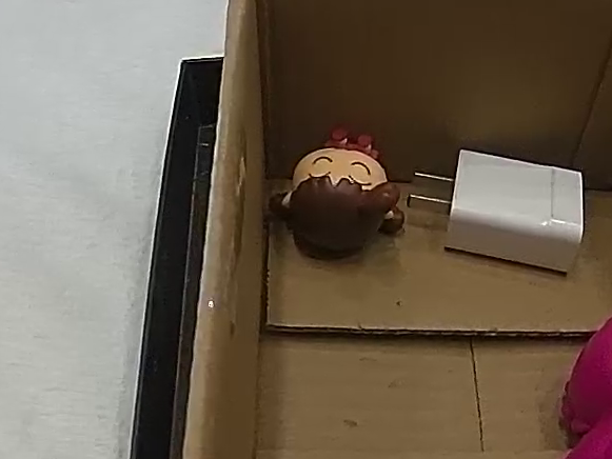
Operator: If the image is given a quarter turn counterclockwise, would the white charger end up above or below the brown-haired doll?
Robot: Above
Operator: If the photo were rotated 180 degrees, which side of the brown-haired doll would the white charger be on, right or left?
Robot: Left
